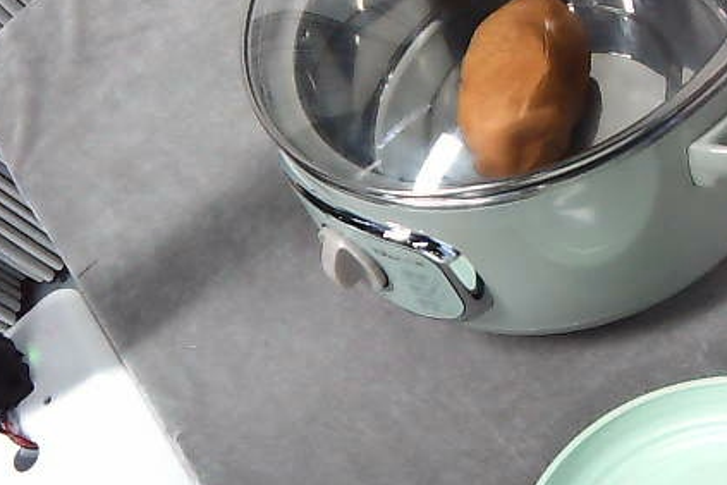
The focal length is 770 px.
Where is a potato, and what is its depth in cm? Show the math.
Position in the image: (528, 59)
Opposite edges: (461, 81), (587, 90)
Size in pixels = √((587 − 461)² + (90 − 81)²) = 126 px
Real size ≈ 6.1 cm
Depth = focal length × real size / size in pixels = 770 × 6.1 / 126 = 37.3 cm
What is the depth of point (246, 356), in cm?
46.4
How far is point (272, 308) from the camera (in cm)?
47.2
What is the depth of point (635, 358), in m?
0.38
